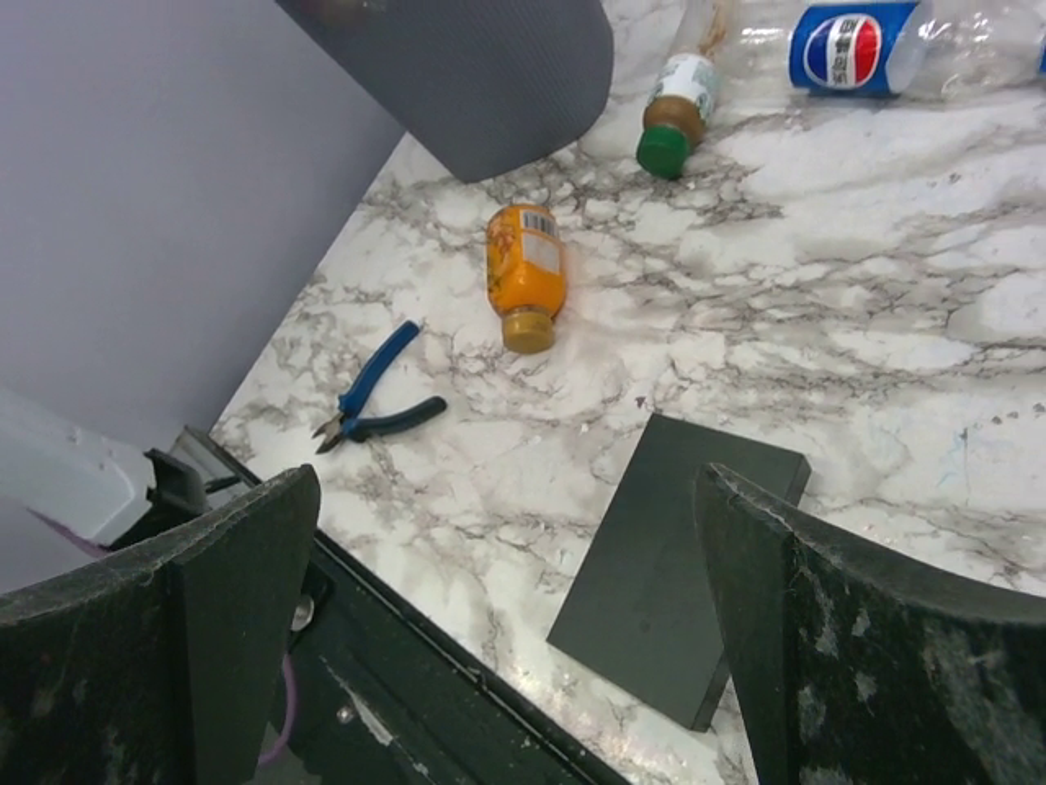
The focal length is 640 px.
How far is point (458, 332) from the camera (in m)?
0.597
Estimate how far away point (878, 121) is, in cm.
45.4
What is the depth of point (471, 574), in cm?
46.7
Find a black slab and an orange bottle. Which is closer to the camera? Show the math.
Black slab: at (638, 622), depth ≈ 36.1 cm
Orange bottle: at (525, 246), depth ≈ 50.9 cm
Compare the depths: 36.1 < 50.9
Closer to the camera: black slab
